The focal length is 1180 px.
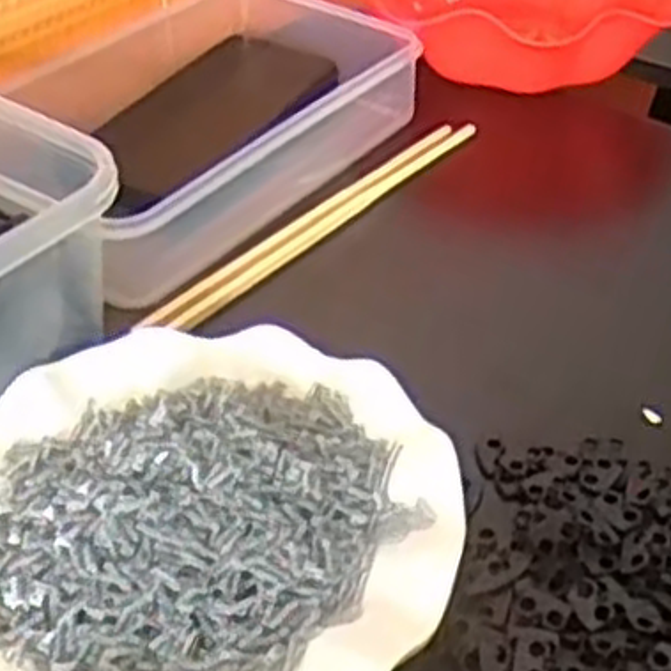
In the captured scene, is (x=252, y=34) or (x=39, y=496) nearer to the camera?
(x=39, y=496)

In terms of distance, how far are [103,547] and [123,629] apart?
2.7 centimetres

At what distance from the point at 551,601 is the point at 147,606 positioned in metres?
0.13

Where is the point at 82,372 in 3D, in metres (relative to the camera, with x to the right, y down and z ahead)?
(-0.098, 0.014, 0.475)

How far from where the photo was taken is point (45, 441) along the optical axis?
452 millimetres

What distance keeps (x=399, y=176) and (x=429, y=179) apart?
1.7cm

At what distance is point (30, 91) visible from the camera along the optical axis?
0.63 meters

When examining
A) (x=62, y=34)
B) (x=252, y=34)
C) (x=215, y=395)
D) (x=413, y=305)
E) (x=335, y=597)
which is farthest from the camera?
(x=252, y=34)

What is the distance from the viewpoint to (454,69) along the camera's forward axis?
67.3cm

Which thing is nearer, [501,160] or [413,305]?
[413,305]

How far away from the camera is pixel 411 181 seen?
24.54 inches

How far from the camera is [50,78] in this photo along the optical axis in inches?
25.33

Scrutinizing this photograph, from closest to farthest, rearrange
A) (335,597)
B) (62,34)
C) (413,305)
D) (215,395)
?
(335,597) → (215,395) → (413,305) → (62,34)

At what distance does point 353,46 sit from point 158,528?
0.37 metres

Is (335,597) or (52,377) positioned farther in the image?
(52,377)

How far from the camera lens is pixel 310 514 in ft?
1.36

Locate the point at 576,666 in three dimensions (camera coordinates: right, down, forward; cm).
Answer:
(7.8, 10.6, 38.4)

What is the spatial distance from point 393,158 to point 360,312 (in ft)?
0.37

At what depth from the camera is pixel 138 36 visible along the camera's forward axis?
0.68m

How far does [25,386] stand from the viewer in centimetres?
46.5

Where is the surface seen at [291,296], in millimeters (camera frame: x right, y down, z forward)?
(-21, -19, 568)

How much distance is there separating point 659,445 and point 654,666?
0.12m

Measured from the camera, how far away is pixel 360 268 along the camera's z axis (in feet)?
1.87
